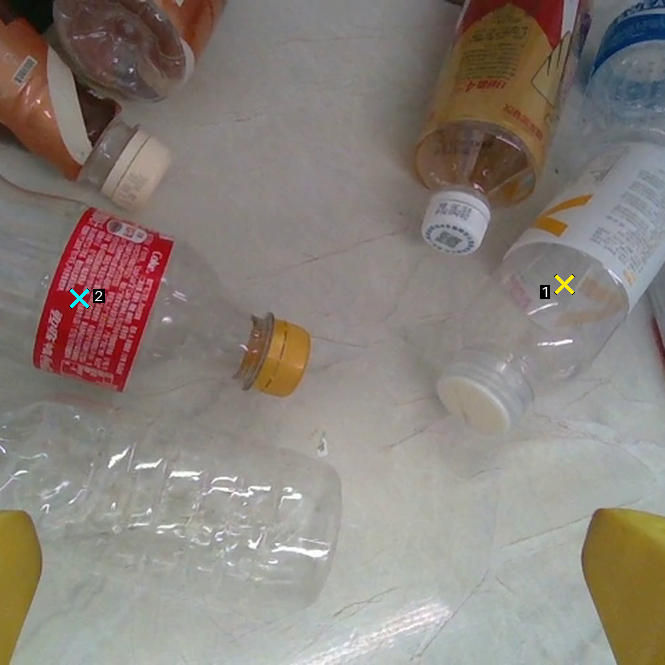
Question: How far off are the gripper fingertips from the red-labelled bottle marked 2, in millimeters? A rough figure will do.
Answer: Roughly 115mm.

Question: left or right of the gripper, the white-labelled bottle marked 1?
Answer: Going by the photo, right.

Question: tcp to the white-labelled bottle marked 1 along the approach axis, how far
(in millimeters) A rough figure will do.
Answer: Roughly 170mm ahead of the tips.

